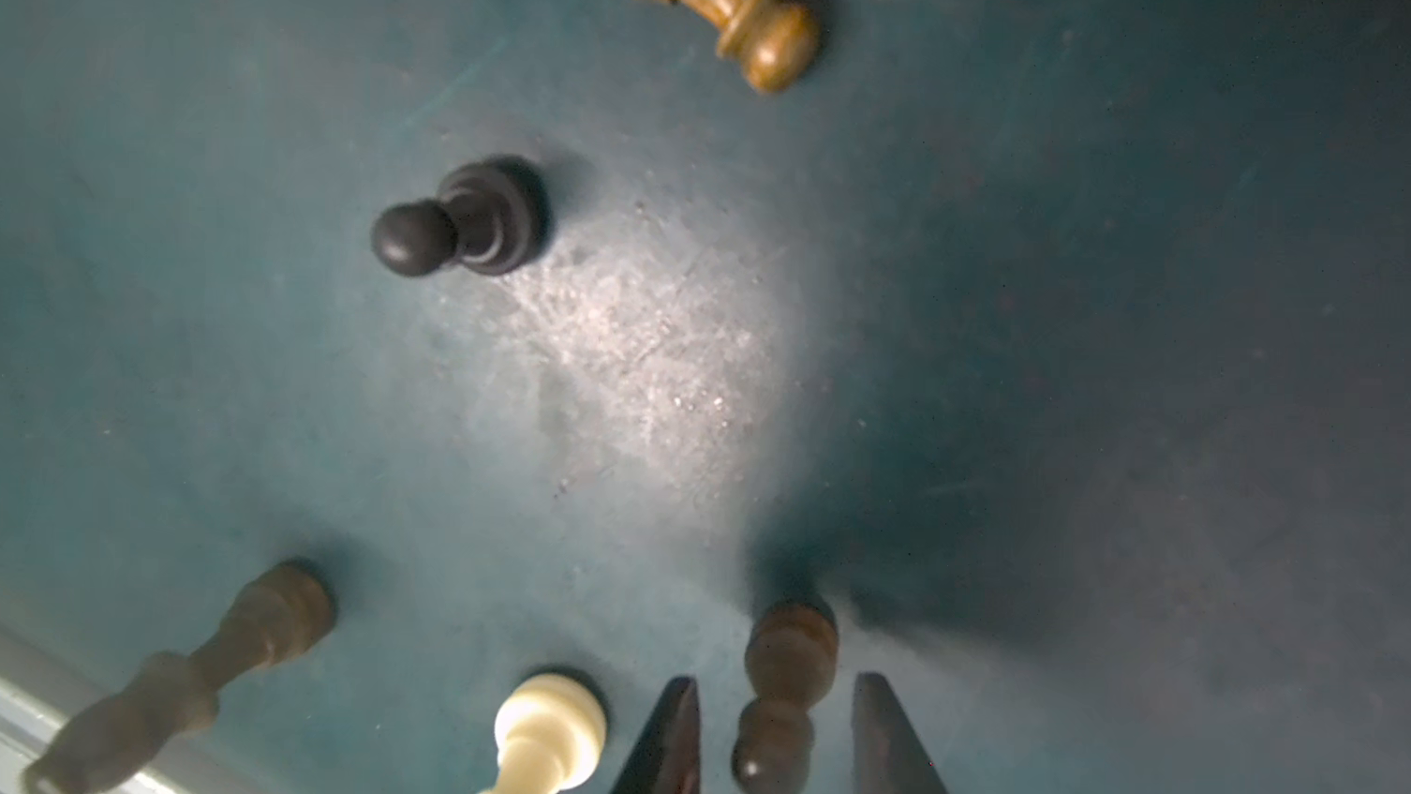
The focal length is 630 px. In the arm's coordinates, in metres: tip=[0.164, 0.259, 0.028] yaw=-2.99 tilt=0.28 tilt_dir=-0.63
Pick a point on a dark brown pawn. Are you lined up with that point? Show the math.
Dark brown pawn: pixel (780, 712)
Where the gripper would land: (757, 721)
Error right in the image ≈ 0.003 m
Error up in the image ≈ 0.000 m
Image right, in the arm's axes = (cos(yaw), sin(yaw)) = (cos(-2.99), sin(-2.99)) = (-0.989, -0.151)
Image up, in the arm's axes = (-sin(yaw), cos(yaw)) = (0.151, -0.989)
Move = error right · image right + error up · image up = 0.003 · (-0.989, -0.151) + 0.000 · (0.151, -0.989) = (-0.003, 0.000) m
Target = tip + move = (0.164, 0.259) + (-0.003, 0.000) = (0.161, 0.259) m
Distance to move = √((-0.003)² + 0.000²) = 0.003 m
Lined up (within 0.02 m)? 0.003 < 0.02, so yes
